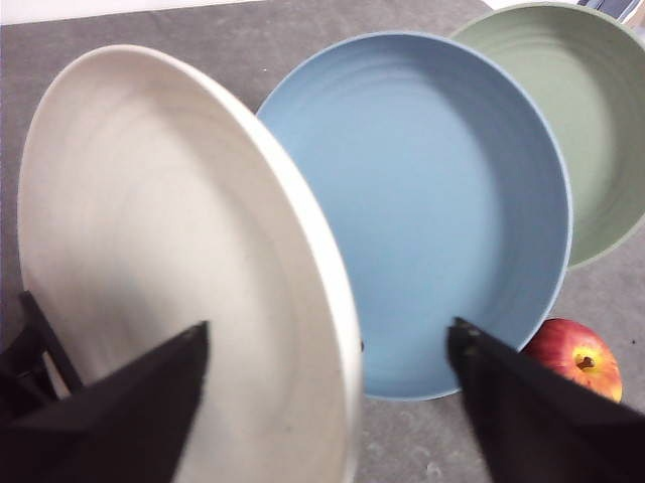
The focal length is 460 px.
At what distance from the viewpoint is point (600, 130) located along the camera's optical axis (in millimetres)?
332

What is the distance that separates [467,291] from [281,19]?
0.443 meters

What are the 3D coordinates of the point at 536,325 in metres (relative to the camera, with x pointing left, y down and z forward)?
(-0.096, 0.039, 0.214)

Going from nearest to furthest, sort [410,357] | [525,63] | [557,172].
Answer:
[557,172] → [410,357] → [525,63]

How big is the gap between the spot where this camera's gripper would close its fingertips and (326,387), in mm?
18

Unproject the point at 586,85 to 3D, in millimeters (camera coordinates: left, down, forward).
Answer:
(-185, -114, 332)

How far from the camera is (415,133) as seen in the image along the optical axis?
264mm

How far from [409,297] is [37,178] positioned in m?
0.200

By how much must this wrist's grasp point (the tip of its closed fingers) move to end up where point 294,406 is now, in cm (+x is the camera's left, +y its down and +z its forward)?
(1.2, 2.9, 2.3)

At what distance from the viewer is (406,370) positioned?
0.871 ft

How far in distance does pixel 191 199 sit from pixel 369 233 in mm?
125

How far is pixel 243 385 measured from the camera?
0.178 metres

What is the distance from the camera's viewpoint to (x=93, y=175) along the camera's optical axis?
209 millimetres

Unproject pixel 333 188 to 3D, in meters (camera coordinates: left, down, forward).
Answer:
(-0.002, -0.034, 0.291)

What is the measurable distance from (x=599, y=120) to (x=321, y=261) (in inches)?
12.17

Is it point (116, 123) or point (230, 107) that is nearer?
point (230, 107)

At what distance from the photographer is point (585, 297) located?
1.447 feet

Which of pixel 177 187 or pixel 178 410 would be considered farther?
pixel 177 187

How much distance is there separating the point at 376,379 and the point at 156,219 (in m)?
0.156

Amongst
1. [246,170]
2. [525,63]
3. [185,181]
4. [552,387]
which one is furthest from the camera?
[525,63]

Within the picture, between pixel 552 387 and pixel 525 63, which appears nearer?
pixel 552 387

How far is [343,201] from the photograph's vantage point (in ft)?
0.945

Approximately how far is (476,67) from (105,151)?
17.8 centimetres

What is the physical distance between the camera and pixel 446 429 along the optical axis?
31.7 centimetres

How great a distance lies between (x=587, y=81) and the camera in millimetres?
331

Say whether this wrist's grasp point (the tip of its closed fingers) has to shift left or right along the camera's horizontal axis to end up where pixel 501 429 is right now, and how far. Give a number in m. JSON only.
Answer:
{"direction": "right", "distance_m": 0.038}

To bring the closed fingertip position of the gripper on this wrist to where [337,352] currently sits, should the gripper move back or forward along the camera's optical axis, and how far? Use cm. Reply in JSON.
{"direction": "back", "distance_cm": 2.5}
